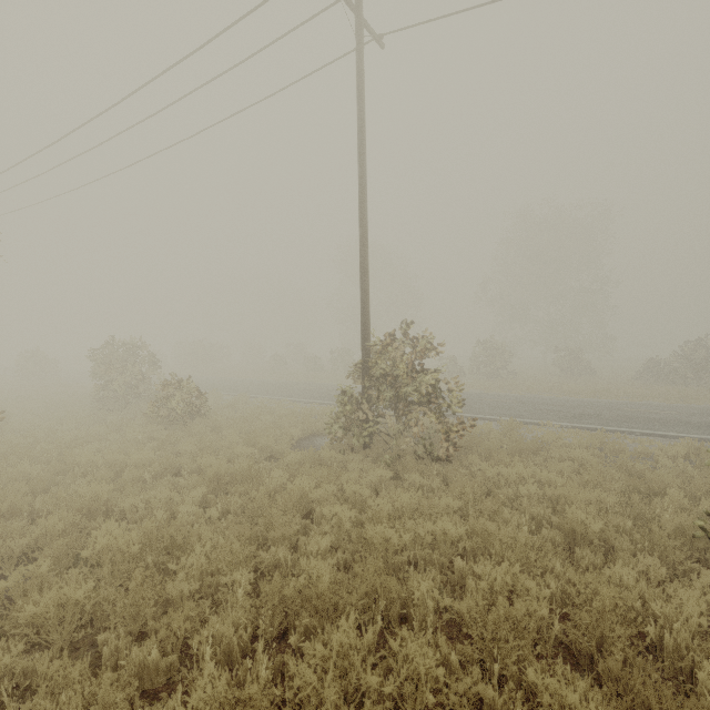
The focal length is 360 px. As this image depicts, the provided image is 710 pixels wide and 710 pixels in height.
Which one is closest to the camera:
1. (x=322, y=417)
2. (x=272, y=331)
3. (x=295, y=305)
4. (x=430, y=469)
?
(x=430, y=469)

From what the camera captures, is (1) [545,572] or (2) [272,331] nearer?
(1) [545,572]

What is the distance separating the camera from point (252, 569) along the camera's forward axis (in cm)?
487

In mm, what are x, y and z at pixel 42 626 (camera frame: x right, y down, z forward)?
(-3539, 3074, 4023)

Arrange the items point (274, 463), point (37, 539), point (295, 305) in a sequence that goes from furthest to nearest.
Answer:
point (295, 305) → point (274, 463) → point (37, 539)

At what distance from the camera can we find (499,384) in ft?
81.4

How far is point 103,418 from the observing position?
45.9ft

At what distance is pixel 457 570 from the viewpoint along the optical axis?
4879mm

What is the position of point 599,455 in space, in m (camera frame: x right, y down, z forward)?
(6.54, 2.68, 9.48)

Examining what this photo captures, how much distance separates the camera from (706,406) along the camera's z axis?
1603cm

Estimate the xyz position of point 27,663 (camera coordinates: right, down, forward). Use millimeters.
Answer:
(-3219, 3034, 3486)

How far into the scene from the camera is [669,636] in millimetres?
3785

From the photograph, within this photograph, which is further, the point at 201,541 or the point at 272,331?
the point at 272,331

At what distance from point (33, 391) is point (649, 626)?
2747cm

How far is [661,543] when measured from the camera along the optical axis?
505cm

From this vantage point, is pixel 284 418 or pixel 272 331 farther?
pixel 272 331

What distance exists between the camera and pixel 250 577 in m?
4.50

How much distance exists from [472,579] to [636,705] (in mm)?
1887

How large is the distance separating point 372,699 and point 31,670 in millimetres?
3347
